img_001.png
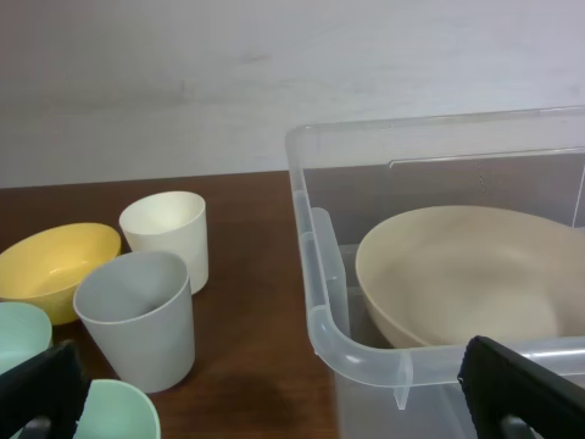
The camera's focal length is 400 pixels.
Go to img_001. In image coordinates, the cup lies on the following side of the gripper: left.
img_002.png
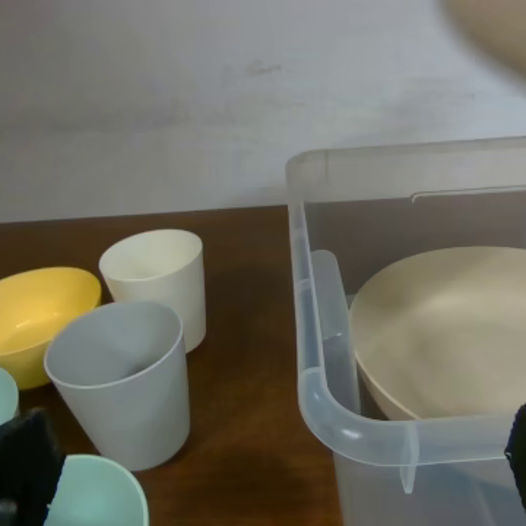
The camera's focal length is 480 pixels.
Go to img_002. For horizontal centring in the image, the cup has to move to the right.
